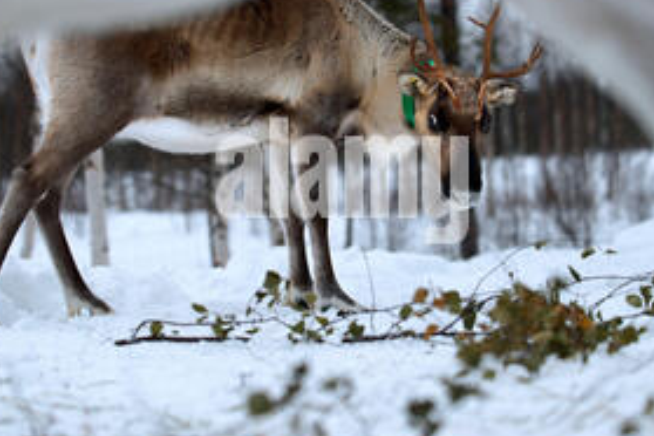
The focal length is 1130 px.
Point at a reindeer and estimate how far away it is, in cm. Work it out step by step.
Position in the image: (242, 92)
Endpoints: (12, 176), (537, 45)
Size in pixels = sqrt((537 - 12)^2 + (176 - 45)^2) = 541 px
Physical size ≈ 165.0 cm
Depth = focal length * physical size / size in pixels = 1130 * 165.0 / 541 = 344.6 cm
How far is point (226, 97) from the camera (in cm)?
341.5
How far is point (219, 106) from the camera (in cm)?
341.3
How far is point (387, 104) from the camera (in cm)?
373.7
